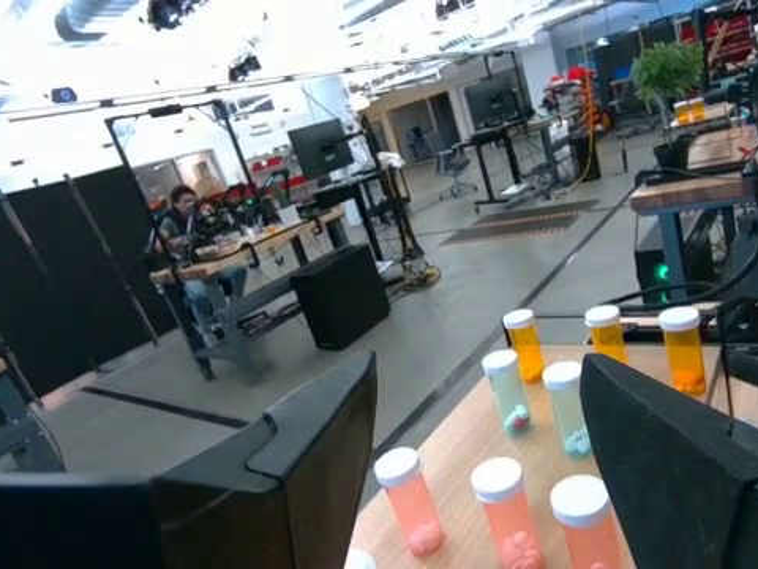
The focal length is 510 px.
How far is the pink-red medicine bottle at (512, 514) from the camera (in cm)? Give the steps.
Real size ≈ 2.2 cm
Opposite edges: (488, 520), (530, 510)
Size in the image = √((530 - 488)² + (520 - 510)²) = 43 px
Distance = focal length × real size / size in the image = 510 × 2.2 / 43 = 26.1 cm
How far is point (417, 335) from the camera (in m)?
3.334
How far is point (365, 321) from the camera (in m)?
3.674
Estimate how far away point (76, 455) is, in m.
3.016
